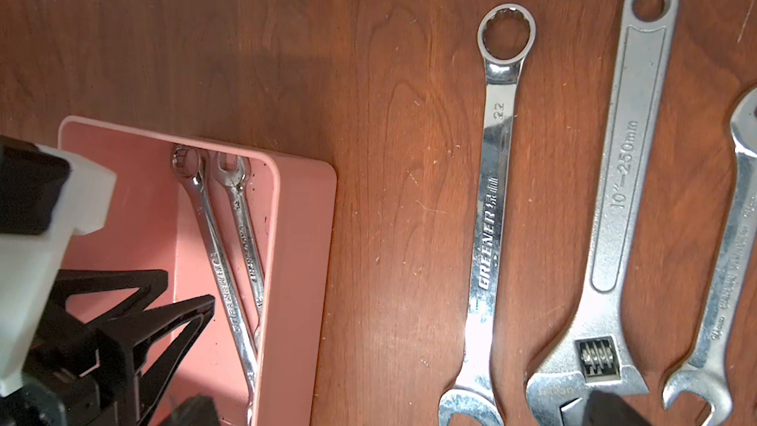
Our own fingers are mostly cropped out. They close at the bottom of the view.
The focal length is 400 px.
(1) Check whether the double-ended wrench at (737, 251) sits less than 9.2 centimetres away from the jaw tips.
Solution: Nope.
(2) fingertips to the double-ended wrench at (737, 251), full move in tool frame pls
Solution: Right 17.0 centimetres, down 2.7 centimetres, forward 11.1 centimetres.
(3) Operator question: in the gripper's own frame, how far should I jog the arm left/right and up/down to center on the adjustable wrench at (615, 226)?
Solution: Right 11.1 centimetres, down 2.2 centimetres.
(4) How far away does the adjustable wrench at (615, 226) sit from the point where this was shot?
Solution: Roughly 21.7 centimetres.
